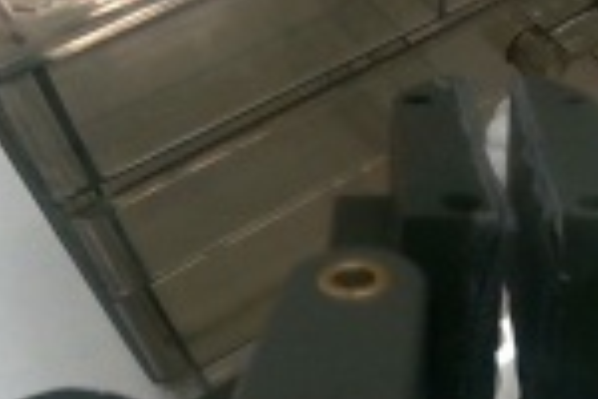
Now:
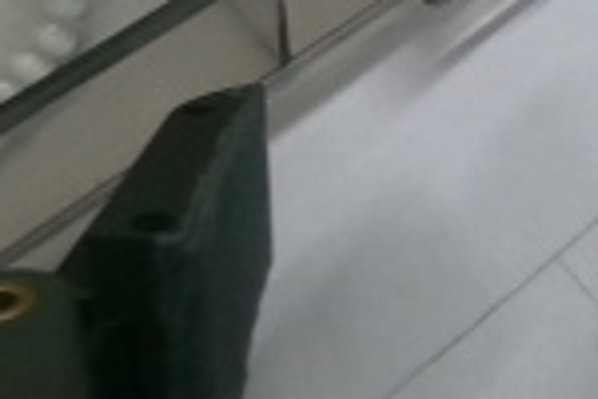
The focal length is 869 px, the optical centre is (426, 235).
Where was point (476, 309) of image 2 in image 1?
out of view
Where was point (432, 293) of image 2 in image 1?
out of view
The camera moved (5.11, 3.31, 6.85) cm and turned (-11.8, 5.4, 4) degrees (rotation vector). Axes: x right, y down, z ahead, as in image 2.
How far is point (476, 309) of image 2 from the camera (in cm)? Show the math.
Match in image 1: out of view, so can't triangulate
Depth ≈ 12.4 cm
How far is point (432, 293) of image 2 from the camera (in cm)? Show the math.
Match in image 1: out of view, so can't triangulate
Depth ≈ 12.5 cm
